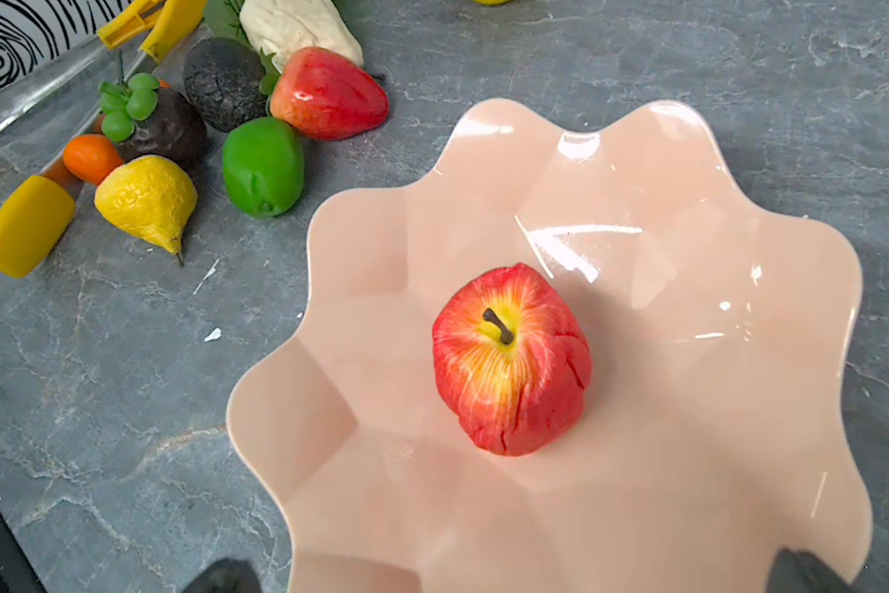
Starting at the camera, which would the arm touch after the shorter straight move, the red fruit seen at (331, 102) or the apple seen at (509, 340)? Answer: the apple
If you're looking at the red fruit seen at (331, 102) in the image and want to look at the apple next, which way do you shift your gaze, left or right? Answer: right
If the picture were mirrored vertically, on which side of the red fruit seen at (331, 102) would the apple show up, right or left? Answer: right
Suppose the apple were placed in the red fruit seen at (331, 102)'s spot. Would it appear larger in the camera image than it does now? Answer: no
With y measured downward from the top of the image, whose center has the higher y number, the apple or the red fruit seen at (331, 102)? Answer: the apple
